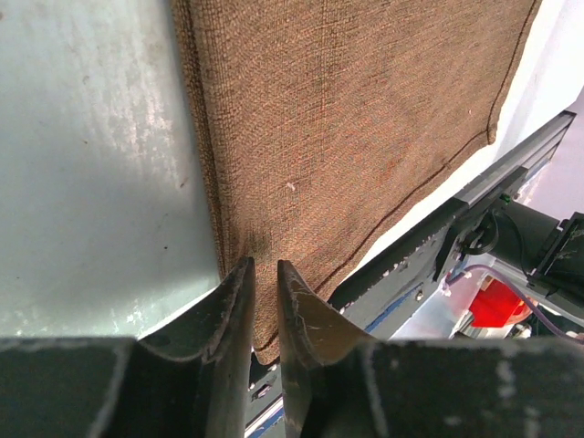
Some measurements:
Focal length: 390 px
From where the picture was taken, point (511, 357) is about 0.034m away.
Point (511, 357) lies at a distance from point (350, 252) of about 0.167m.
Looking through the camera, point (271, 281) is about 0.156m away.
